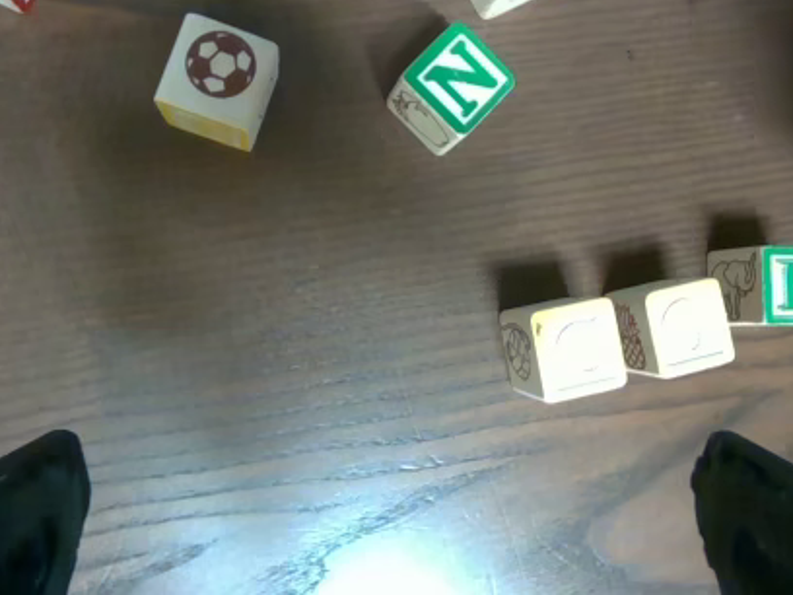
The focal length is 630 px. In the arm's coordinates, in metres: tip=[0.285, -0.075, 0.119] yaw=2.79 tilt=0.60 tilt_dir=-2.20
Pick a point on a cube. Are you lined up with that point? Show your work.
Cube: at (455, 82)
Spot straight below the gripper: (312, 385)
Error right in the picture ≈ 0.041 m
Error up in the picture ≈ 0.100 m
Picture right, in the arm's axes = (cos(yaw), sin(yaw)) = (cos(2.79), sin(2.79)) = (-0.939, 0.344)
Picture up, in the arm's axes = (-sin(yaw), cos(yaw)) = (-0.344, -0.939)
Move = error right × picture right + error up × picture up = 0.041 × (-0.939, 0.344) + 0.100 × (-0.344, -0.939) = (-0.073, -0.080) m
Goal = tip + move = (0.285, -0.075) + (-0.073, -0.080) = (0.212, -0.155) m
Distance to move = √((-0.073)² + (-0.080)²) = 0.108 m
Lined up (within 0.02 m)? 0.108 ≥ 0.02, so no
